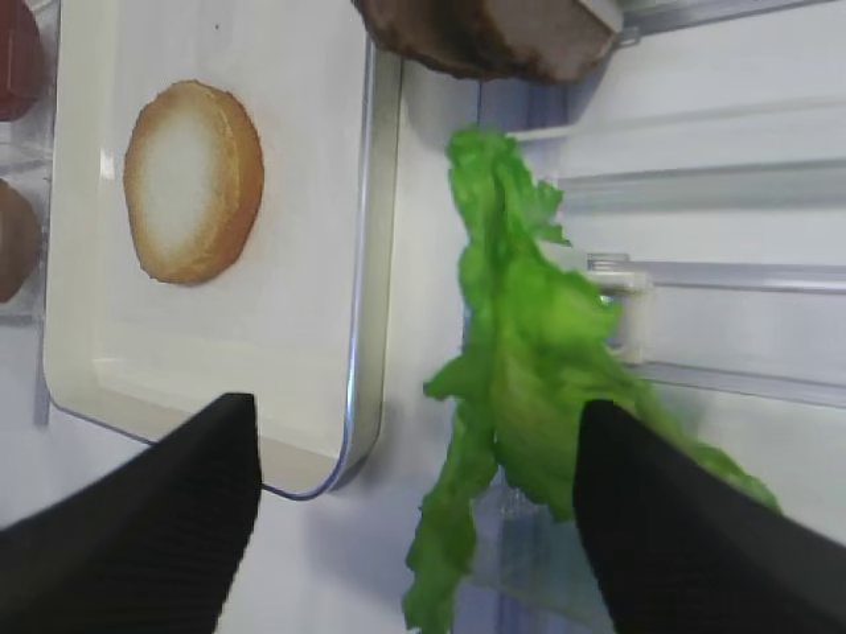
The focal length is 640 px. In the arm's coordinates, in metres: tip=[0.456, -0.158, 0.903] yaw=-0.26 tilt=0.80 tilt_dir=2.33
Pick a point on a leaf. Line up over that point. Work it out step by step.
Leaf: at (529, 318)
Going straight down, the gripper lands at: (499, 412)
Offset right in the image ≈ 0.019 m
Offset up in the image ≈ 0.022 m
Image right, in the arm's axes = (cos(yaw), sin(yaw)) = (cos(-0.26), sin(-0.26)) = (0.966, -0.257)
Image up, in the arm's axes = (-sin(yaw), cos(yaw)) = (0.257, 0.966)
Move = offset right × image right + offset up × image up = 0.019 × (0.966, -0.257) + 0.022 × (0.257, 0.966) = (0.024, 0.016) m
New position = tip + move = (0.456, -0.158) + (0.024, 0.016) = (0.480, -0.142) m
Distance to move = √(0.024² + 0.016²) = 0.029 m
Lined up before the move (within 0.02 m)? 0.029 ≥ 0.02, so no
